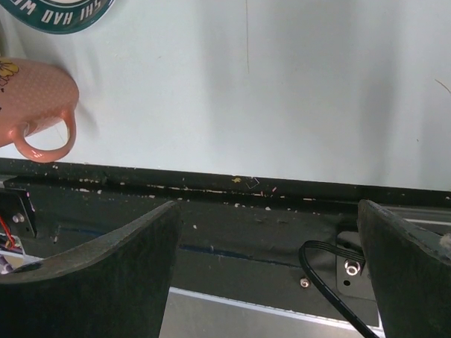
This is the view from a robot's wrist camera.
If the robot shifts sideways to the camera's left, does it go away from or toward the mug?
Toward.
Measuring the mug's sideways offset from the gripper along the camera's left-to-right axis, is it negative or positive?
Negative.
